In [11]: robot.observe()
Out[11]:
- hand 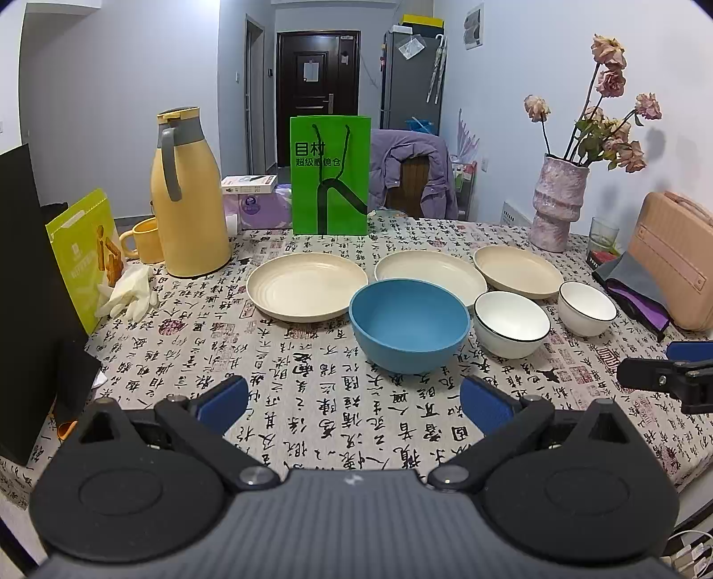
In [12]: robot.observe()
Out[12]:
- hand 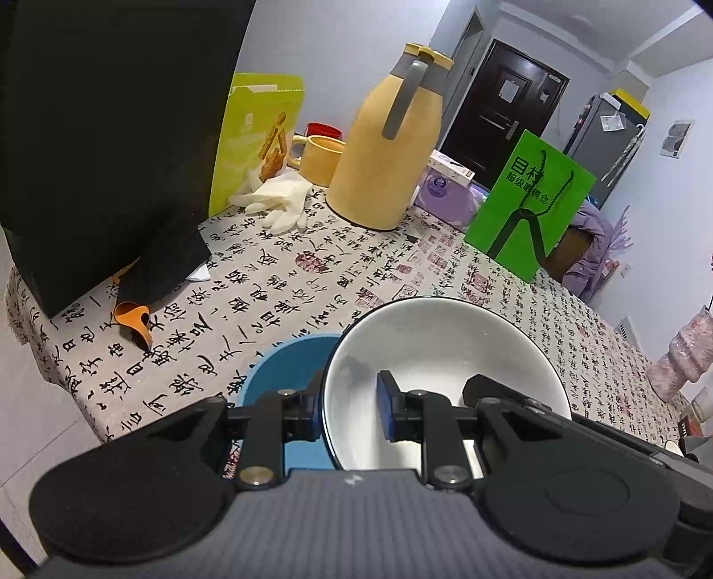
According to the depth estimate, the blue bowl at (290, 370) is 24.0 centimeters from the camera.
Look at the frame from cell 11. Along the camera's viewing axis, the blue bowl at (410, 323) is 46.7 centimeters out.
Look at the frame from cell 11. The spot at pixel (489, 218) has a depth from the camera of 193.7 centimeters.
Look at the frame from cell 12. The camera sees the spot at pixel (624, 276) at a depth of 156.4 centimeters.
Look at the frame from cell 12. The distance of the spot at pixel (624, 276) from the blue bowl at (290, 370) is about 218.3 centimeters.
